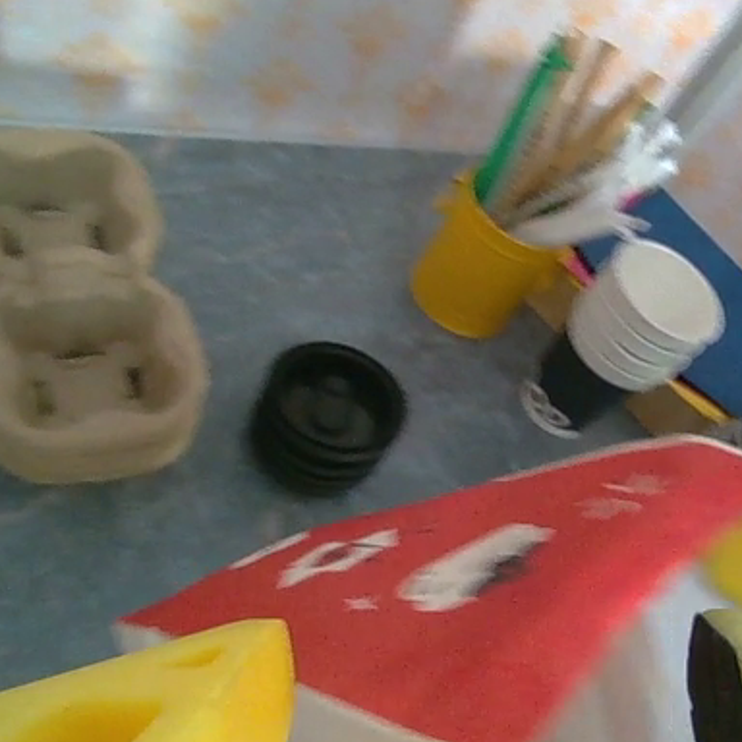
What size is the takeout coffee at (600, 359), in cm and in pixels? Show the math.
Real size ≈ 17.4 cm
Edge pixels: (536, 424), (693, 267)
Apparent size = √((693 - 536)² + (424 - 267)²) = 222 px
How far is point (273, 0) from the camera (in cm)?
58.9
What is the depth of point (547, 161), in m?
0.58
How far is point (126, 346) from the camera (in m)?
0.44
